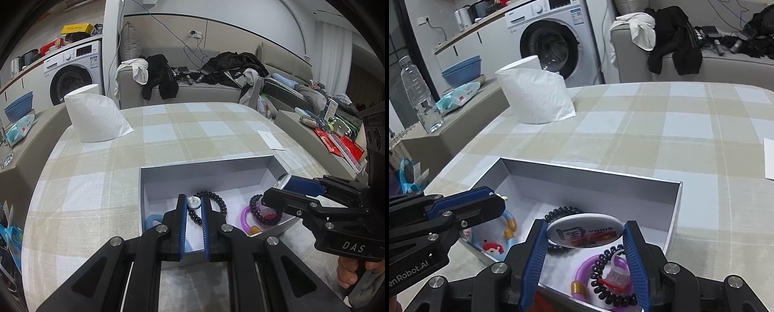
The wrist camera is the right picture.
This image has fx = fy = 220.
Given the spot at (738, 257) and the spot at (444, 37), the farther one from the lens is the spot at (444, 37).
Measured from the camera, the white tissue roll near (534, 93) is 15.9 inches away.
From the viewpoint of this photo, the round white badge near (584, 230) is 4.4 inches away.
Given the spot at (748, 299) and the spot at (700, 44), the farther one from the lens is the spot at (700, 44).
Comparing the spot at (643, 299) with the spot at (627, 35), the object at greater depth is the spot at (627, 35).
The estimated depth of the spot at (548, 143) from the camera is 13.9 inches.
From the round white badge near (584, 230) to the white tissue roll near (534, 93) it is 13.6 inches.
